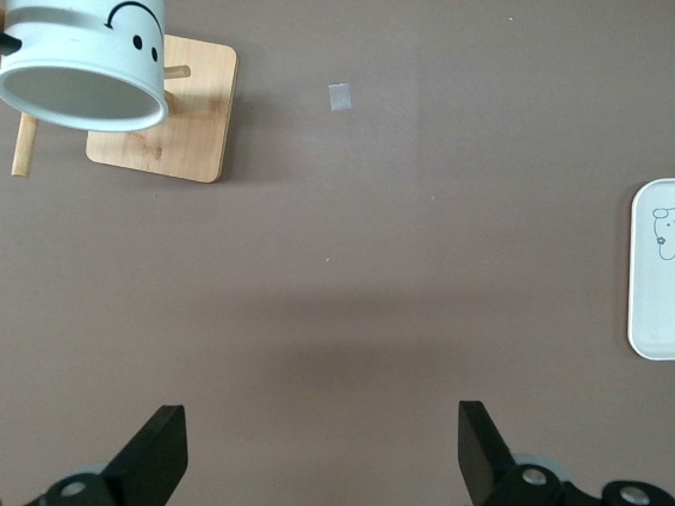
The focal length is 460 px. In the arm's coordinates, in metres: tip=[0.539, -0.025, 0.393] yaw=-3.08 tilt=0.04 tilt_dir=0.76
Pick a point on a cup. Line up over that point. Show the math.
Cup: pixel (81, 43)
Spot straight below the gripper: (357, 252)
Error right in the picture ≈ -0.143 m
Error up in the picture ≈ 0.162 m
Picture right, in the arm's axes = (cos(yaw), sin(yaw)) = (cos(-3.08), sin(-3.08)) = (-0.998, -0.062)
Picture up, in the arm's axes = (-sin(yaw), cos(yaw)) = (0.062, -0.998)
Move = error right × picture right + error up × picture up = -0.143 × (-0.998, -0.062) + 0.162 × (0.062, -0.998) = (0.153, -0.153) m
Target = tip + move = (0.539, -0.025) + (0.153, -0.153) = (0.692, -0.178) m
Distance to move = √(0.153² + (-0.153)²) = 0.216 m
Lined up before the move (within 0.02 m)? 0.216 ≥ 0.02, so no
